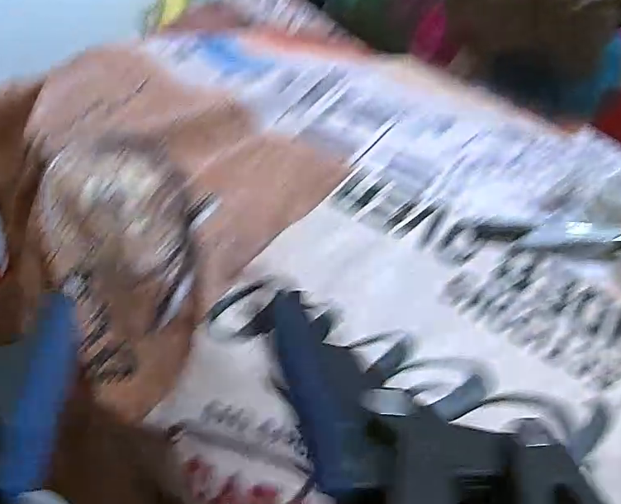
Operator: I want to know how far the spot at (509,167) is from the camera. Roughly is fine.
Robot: The depth is 0.41 metres.
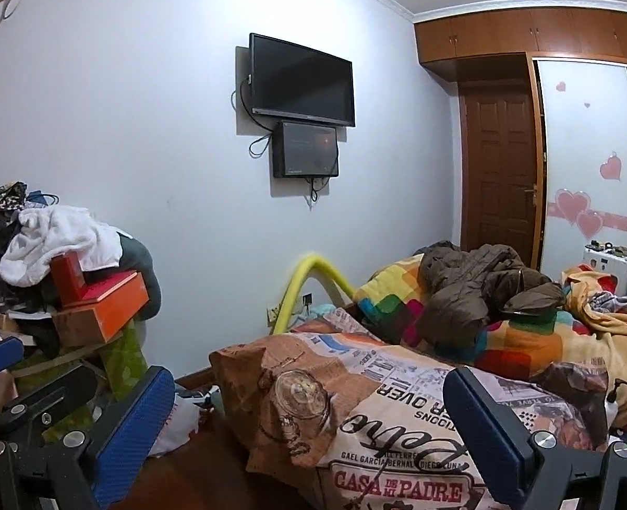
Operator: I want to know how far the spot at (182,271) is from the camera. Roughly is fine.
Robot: The depth is 1.34 metres.
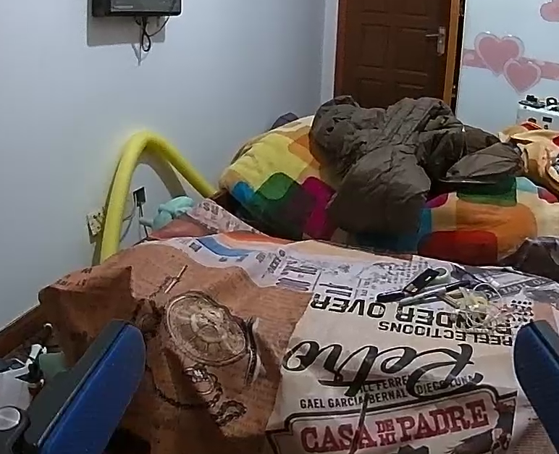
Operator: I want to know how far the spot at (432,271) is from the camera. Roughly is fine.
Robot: The depth is 0.74 metres.
